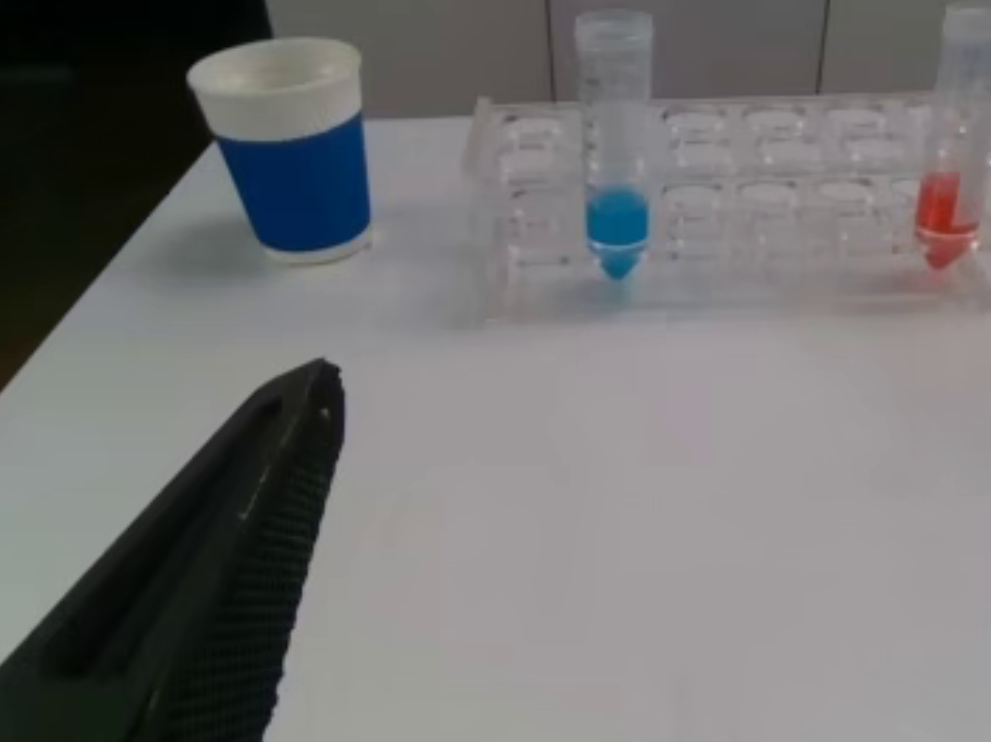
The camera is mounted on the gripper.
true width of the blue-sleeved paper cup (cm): 6.3
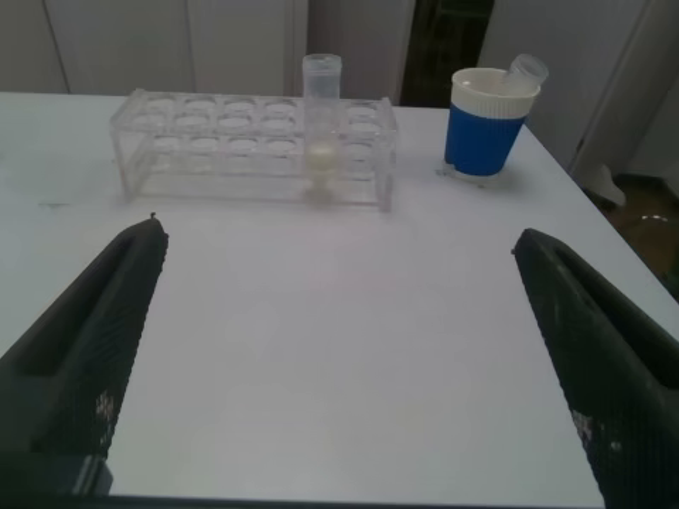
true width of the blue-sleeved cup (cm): 6.5
